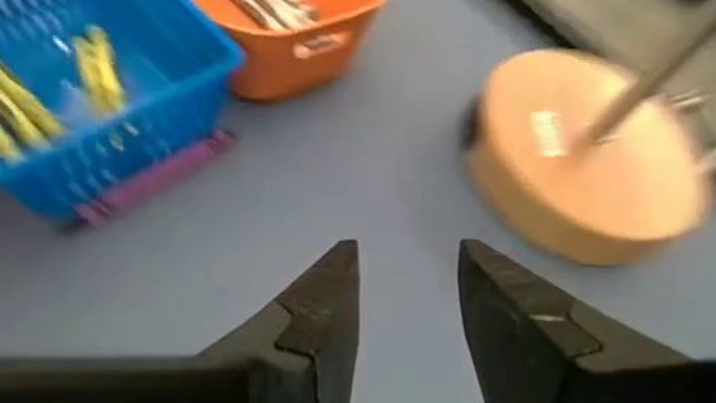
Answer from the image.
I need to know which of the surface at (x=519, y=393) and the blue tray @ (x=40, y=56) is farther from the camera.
The blue tray @ (x=40, y=56) is further.
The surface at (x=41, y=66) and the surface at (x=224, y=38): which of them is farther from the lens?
The farther one is the surface at (x=41, y=66).
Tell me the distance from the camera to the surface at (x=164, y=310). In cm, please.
It's about 20.6 cm away.
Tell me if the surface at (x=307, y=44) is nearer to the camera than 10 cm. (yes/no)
no
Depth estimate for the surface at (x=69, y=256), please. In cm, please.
Estimated at 20.9 cm.
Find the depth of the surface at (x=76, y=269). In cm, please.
The depth is 20.7 cm.
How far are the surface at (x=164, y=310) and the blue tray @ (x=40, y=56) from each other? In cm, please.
I'd say 16.2 cm.
